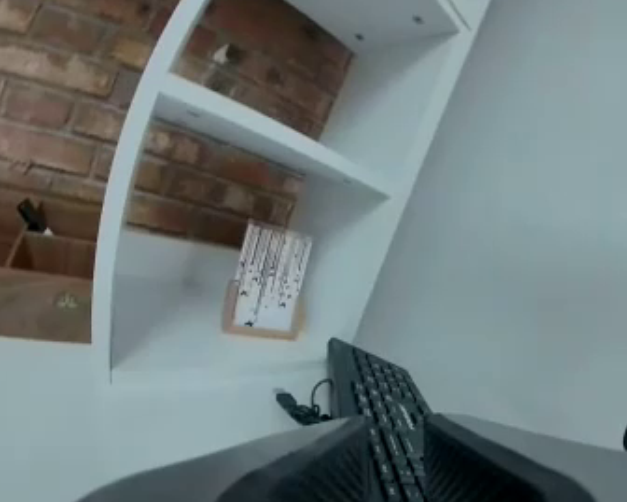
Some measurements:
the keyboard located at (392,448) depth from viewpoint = 20 centimeters
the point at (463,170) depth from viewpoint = 61 centimeters
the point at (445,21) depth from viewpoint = 29 centimeters
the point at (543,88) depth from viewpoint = 47 centimeters
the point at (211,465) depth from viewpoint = 7 centimeters
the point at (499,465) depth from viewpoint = 5 centimeters
